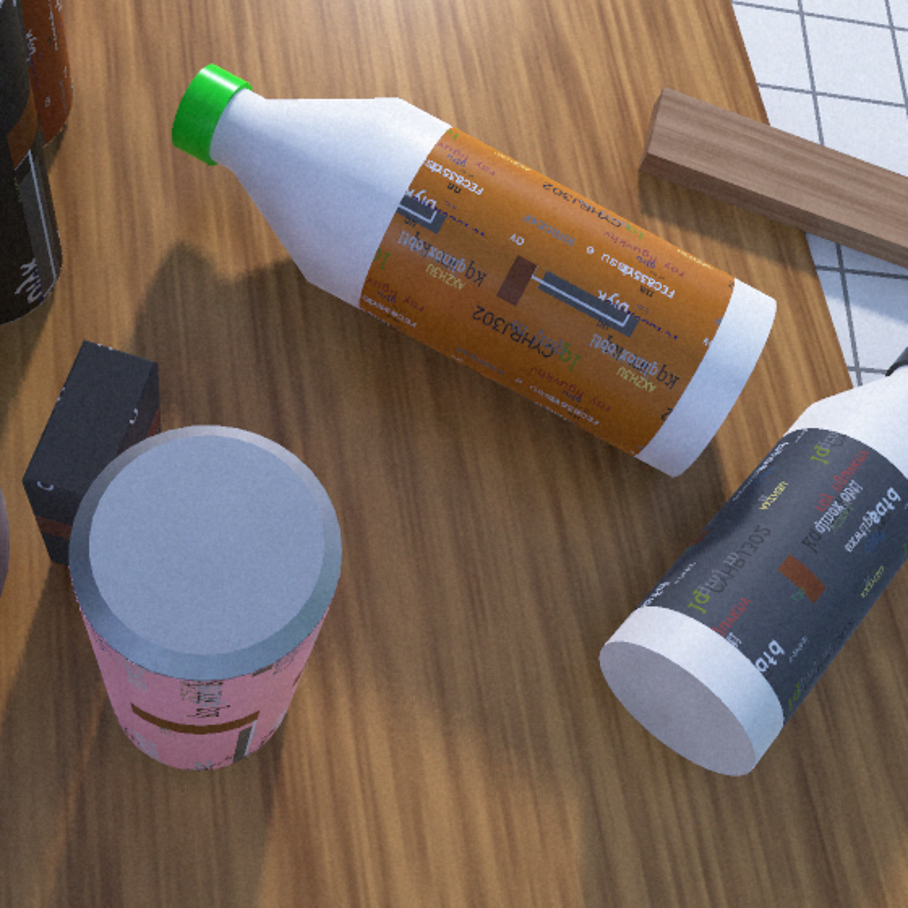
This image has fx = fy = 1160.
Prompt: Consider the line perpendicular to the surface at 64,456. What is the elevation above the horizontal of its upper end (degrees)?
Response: 90 deg

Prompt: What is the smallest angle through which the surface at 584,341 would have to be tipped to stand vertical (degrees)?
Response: 44 deg

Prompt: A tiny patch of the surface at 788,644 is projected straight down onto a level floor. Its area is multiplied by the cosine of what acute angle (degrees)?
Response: 20 deg

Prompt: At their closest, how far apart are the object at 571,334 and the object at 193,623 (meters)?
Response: 0.10m

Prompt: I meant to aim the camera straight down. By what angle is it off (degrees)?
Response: 26 deg

